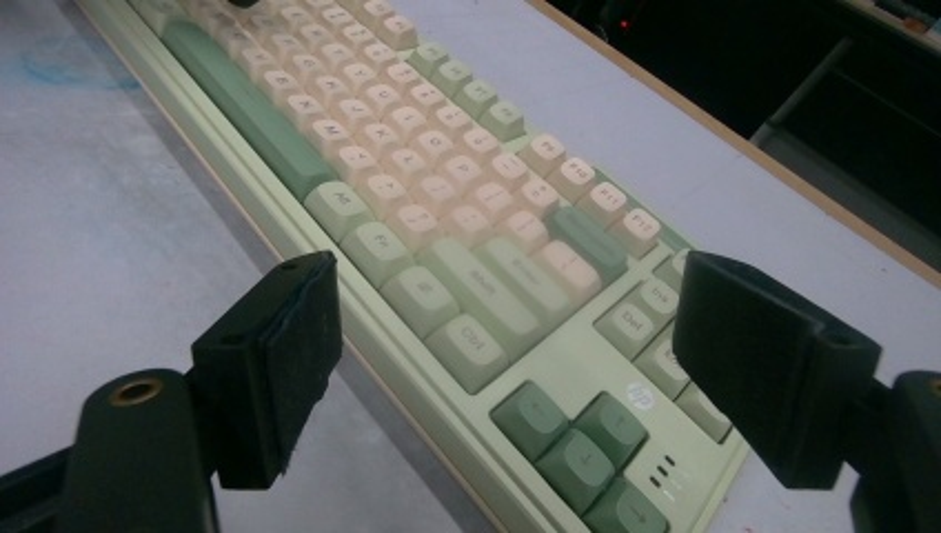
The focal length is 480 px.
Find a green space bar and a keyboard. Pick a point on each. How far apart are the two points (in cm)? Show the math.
Green space bar: at (282, 147), depth ≈ 18.3 cm
Keyboard: at (511, 260), depth ≈ 17.9 cm
Offset in the image plane ≈ 9.7 cm
Depth offset = 18.3 − 17.9 = 0.4 cm
Straight-line distance = √(offset in the image plane² + depth offset²) = √(9.7² + 0.4²) = 9.7 cm
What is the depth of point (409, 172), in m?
0.195
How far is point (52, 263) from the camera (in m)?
0.154
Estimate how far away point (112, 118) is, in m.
0.204
